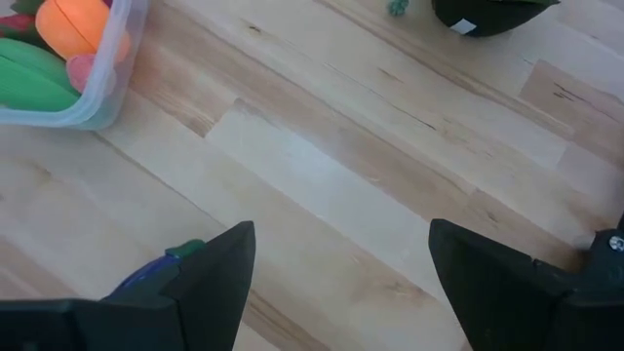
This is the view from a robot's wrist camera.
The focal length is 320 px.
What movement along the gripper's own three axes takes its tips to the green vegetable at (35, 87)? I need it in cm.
left 19.3 cm / up 3.9 cm / forward 11.7 cm
